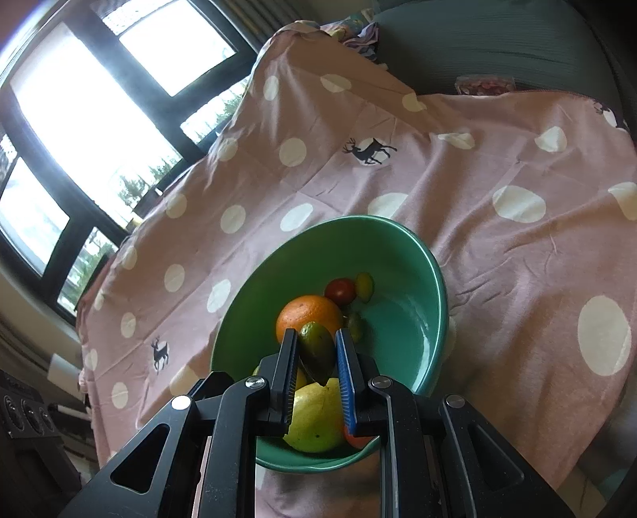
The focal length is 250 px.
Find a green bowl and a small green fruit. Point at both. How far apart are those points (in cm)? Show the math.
Green bowl: pixel (402, 235), depth ≈ 15.8 cm
Small green fruit: pixel (317, 347), depth ≈ 11.4 cm
Difference across the image ≈ 8.4 cm
Depth difference = 15.8 - 11.4 = 4.4 cm
Straight-line distance = √(difference across the image² + depth difference²) = √(8.4² + 4.4²) = 9.5 cm
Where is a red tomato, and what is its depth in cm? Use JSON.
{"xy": [340, 290], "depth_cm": 23.8}
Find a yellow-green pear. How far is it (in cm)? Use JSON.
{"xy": [317, 418], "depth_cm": 13.9}
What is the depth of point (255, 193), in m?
0.510
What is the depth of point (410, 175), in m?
0.336
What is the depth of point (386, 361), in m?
0.184
